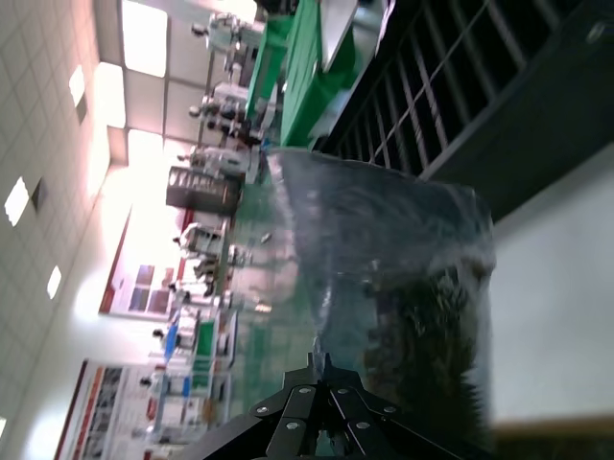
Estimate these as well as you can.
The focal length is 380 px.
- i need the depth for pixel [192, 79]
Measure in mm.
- Estimated at 7881mm.
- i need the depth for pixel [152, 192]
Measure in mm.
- Estimated at 9272mm.
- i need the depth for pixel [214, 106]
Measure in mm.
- Estimated at 6242mm.
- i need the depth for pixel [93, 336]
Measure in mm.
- Estimated at 7434mm.
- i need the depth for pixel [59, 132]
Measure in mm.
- Estimated at 6323mm.
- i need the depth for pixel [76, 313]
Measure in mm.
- Estimated at 7548mm.
